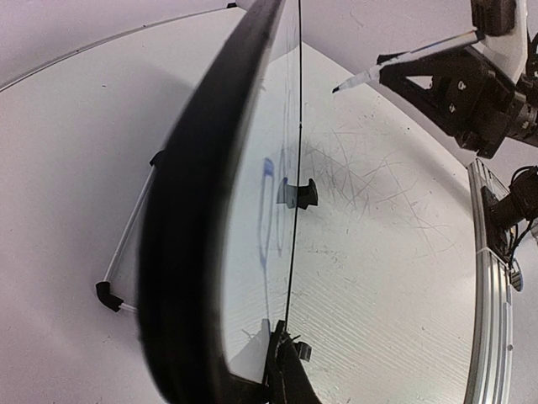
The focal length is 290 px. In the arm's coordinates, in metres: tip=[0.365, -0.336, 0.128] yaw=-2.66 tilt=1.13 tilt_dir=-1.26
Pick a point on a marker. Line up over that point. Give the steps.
Marker: at (472, 37)
Where the gripper would land: (205, 363)
Error right in the image ≈ 0.130 m
Error up in the image ≈ 0.173 m
Image right, in the arm's axes = (cos(yaw), sin(yaw)) = (cos(-2.66), sin(-2.66)) = (-0.886, -0.463)
Image up, in the arm's axes = (-sin(yaw), cos(yaw)) = (0.463, -0.886)
Move = error right × image right + error up × image up = 0.130 × (-0.886, -0.463) + 0.173 × (0.463, -0.886) = (-0.035, -0.213) m
Target = tip + move = (0.365, -0.336) + (-0.035, -0.213) = (0.330, -0.549) m
Distance to move = √((-0.035)² + (-0.213)²) = 0.216 m
Already lined up (within 0.02 m)? 0.216 ≥ 0.02, so no
